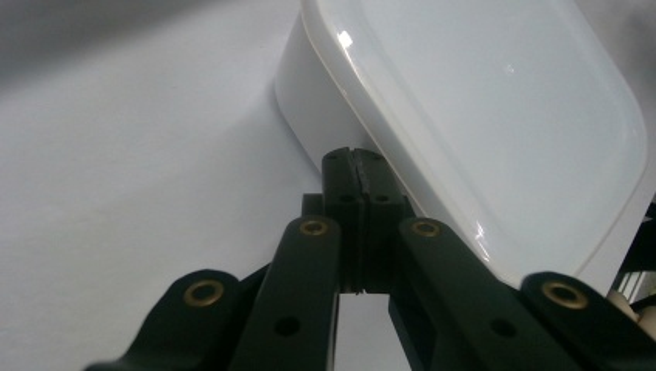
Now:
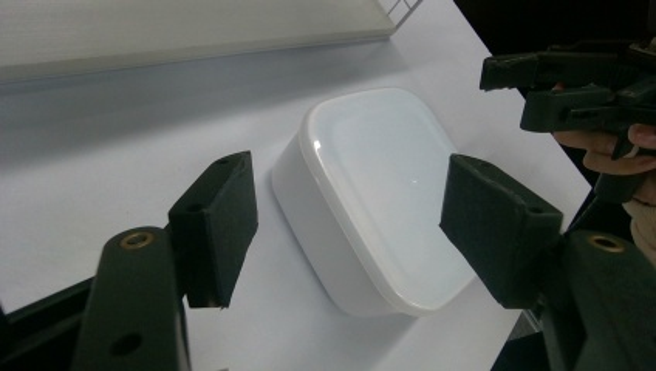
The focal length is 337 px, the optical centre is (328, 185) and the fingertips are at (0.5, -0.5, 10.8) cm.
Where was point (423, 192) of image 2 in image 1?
[523, 84]
